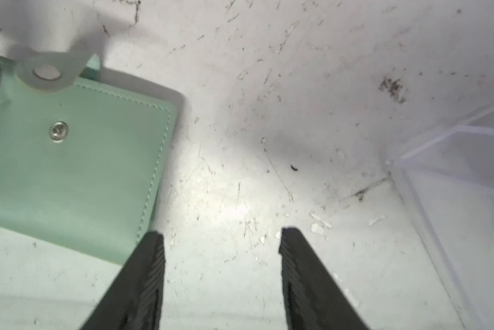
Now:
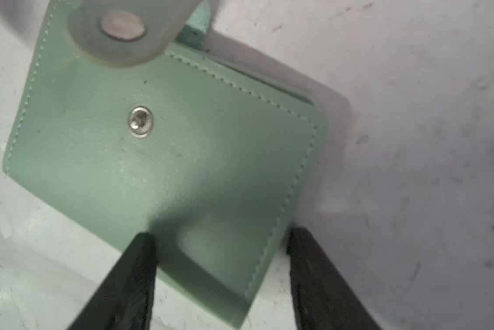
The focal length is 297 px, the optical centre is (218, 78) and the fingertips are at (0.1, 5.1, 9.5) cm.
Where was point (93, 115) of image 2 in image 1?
[22, 135]
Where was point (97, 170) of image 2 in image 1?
[25, 172]
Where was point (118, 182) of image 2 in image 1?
[41, 176]
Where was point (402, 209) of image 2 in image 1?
[224, 155]
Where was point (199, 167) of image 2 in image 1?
[100, 153]
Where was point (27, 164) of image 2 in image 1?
out of view
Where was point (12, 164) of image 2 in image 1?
out of view
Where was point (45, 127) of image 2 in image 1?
out of view
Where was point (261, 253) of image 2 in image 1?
[146, 200]
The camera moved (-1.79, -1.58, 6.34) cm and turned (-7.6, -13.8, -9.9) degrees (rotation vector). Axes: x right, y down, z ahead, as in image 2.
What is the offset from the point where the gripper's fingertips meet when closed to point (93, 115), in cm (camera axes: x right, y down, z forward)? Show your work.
Same point in image 1: (22, 135)
Lens distortion: small, but non-square pixels can throw off triangulation
Depth ≈ 10.2 cm
Right of the camera = (x - centre x) * depth / focal length = (93 - 218) * 10.2 / 297 = -4.3 cm
Down from the camera = (y - centre y) * depth / focal length = (115 - 78) * 10.2 / 297 = 1.3 cm
Offset = (right, down, depth) - fingertips = (-4.3, 1.3, 10.2) - (0.1, 5.1, 9.5) = (-4.4, -3.8, 0.7) cm
Between the fingers? no
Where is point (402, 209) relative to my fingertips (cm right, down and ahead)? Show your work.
Same point in image 1: (224, 155)
Lens distortion: small
Without the rotation = (224, 155) rotated by (7.6, 13.8, 9.9) degrees = (286, 122)
Parallax in x = 286 - 402 = -116 px
Pixels from centre = 286 - 218 = 68 px
Depth = (focal length * move right - pixels from centre * move ahead) / parallax = (297 * (-1.79) - 68 * 6.34) / (-116) = (-531.63 - 431.12) / (-116) = -962.75 / (-116) = 8.3 cm
Right of the camera ≈ 5.2 cm
Down from the camera ≈ 3.4 cm
Offset = (right, down, depth) - fingertips = (5.2, 3.4, 8.3) - (0.1, 5.1, 9.5) = (5.1, -1.7, -1.2) cm
Between the fingers? no
